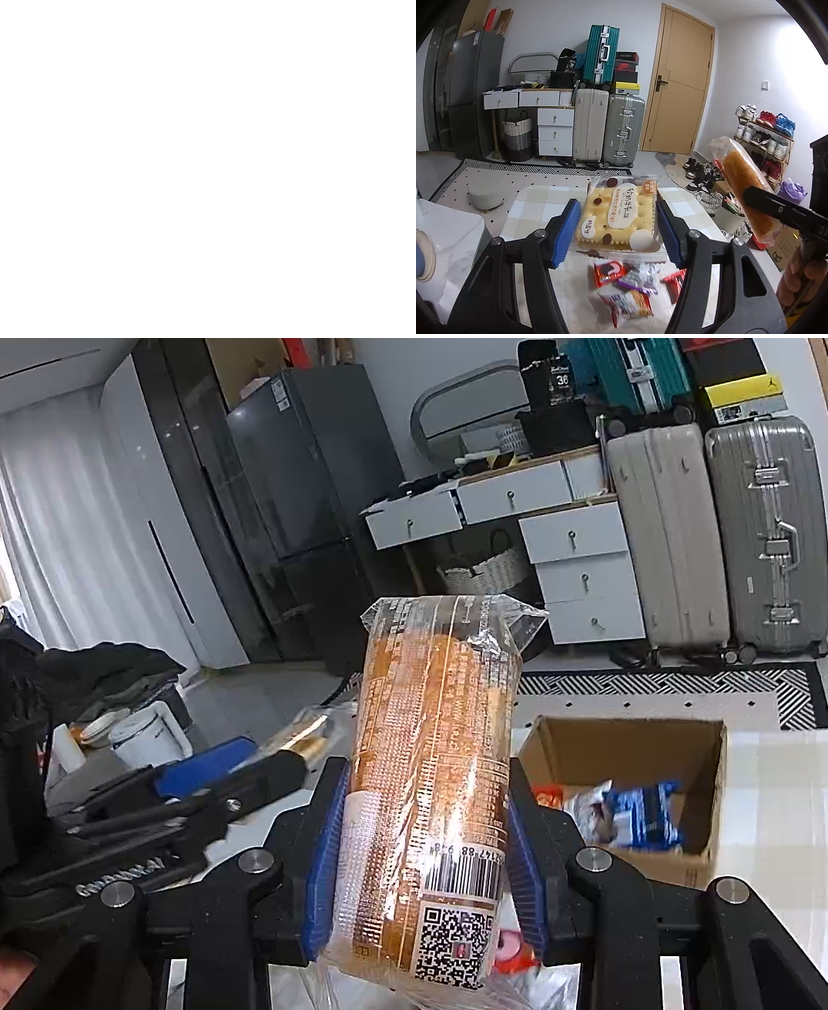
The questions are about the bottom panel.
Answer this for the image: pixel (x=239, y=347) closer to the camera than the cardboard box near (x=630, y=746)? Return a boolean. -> False
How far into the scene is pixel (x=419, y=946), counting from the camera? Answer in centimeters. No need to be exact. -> Depth: 9cm.
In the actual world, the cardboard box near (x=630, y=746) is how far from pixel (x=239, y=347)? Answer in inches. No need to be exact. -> Roughly 115in.
